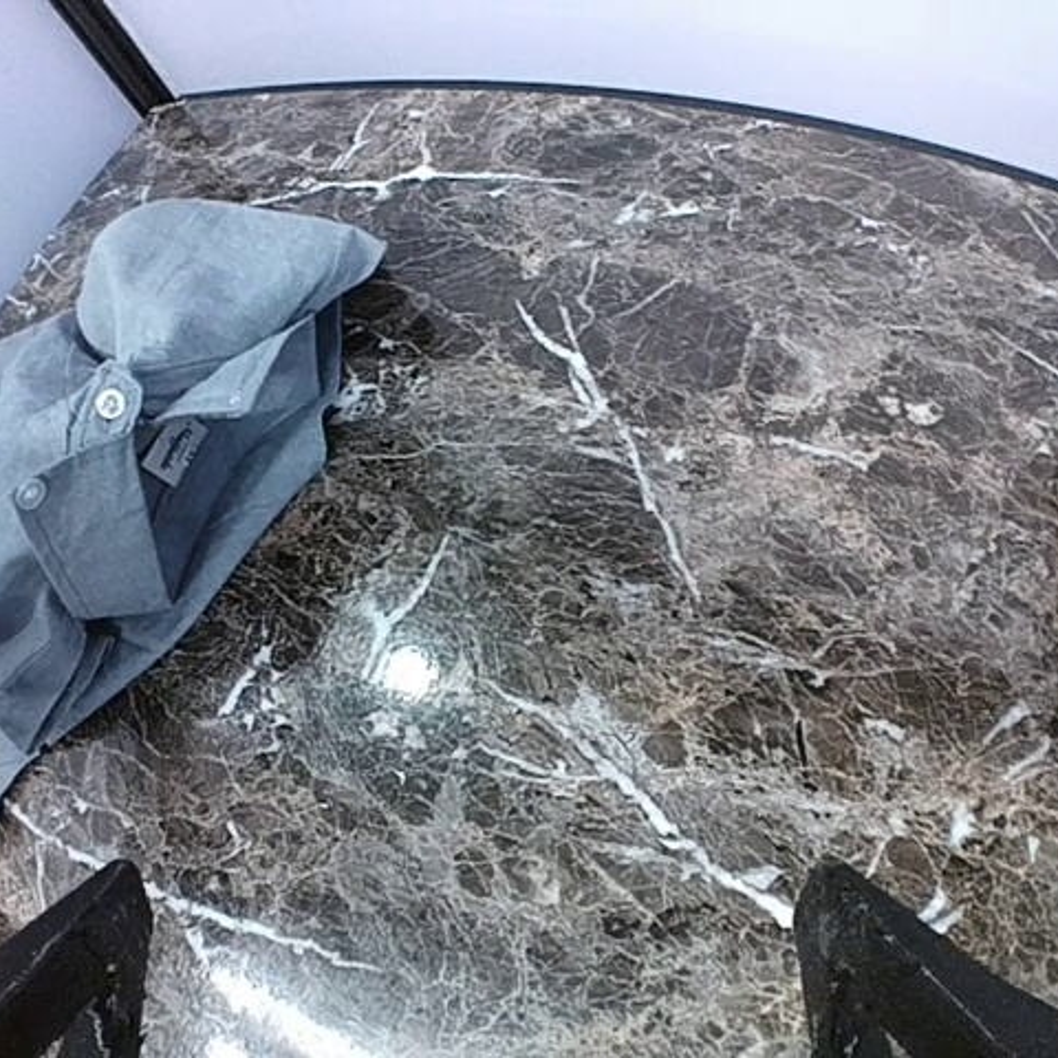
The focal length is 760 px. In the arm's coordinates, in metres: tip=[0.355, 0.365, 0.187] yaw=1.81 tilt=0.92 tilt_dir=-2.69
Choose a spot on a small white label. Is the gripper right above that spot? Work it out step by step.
Small white label: at (175, 446)
Spot straight below the gripper: (611, 879)
Error right in the image: about -0.178 m
Error up in the image: about 0.182 m
Image right, in the arm's axes = (cos(yaw), sin(yaw)) = (cos(1.81), sin(1.81)) = (-0.237, 0.972)
Image up, in the arm's axes = (-sin(yaw), cos(yaw)) = (-0.972, -0.237)
Move = error right * image right + error up * image up = -0.178 * (-0.237, 0.972) + 0.182 * (-0.972, -0.237) = (-0.135, -0.216) m
New position = tip + move = (0.355, 0.365) + (-0.135, -0.216) = (0.220, 0.149) m
Distance to move = sqrt((-0.135)^2 + (-0.216)^2) = 0.255 m
Lined up (within 0.02 m)? 0.255 >= 0.02, so no
